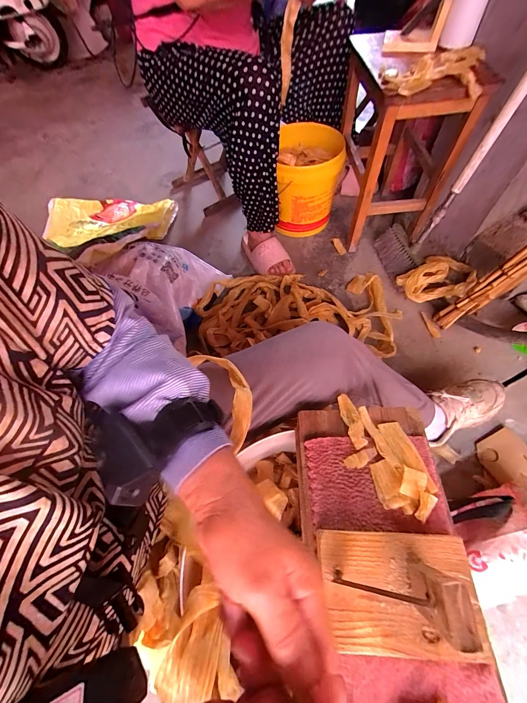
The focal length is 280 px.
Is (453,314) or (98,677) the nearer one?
(98,677)

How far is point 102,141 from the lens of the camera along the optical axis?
1.363 meters

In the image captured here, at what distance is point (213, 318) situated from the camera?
31.31 inches

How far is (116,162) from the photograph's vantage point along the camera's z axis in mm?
1302

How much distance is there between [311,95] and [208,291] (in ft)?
2.287

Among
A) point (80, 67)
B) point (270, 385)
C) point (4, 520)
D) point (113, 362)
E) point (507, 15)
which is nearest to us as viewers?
point (4, 520)

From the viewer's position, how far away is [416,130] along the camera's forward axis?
91.6 cm

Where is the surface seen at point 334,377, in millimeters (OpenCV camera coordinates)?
(96, 36, 384)

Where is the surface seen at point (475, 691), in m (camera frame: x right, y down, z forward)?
(0.179, 0.287, 0.240)

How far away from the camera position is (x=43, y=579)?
0.193m

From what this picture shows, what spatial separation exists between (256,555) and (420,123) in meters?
1.202

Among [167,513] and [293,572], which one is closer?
[293,572]

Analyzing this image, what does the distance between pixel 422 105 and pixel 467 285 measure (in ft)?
1.545

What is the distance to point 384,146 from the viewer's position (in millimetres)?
677

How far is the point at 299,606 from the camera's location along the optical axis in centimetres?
17.0

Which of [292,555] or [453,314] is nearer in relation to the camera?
[292,555]

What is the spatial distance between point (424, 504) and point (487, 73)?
87.6 cm

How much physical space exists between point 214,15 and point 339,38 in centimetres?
34.5

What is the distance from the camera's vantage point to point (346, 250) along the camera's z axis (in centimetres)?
95.3

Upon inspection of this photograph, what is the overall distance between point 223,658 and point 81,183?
1.675 meters

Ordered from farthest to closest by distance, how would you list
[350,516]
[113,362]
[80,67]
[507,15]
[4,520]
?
[80,67] → [507,15] → [350,516] → [113,362] → [4,520]

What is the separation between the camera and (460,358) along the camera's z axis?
2.433 ft

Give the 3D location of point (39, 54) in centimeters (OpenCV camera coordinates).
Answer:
(-134.6, -178.8, 171.0)
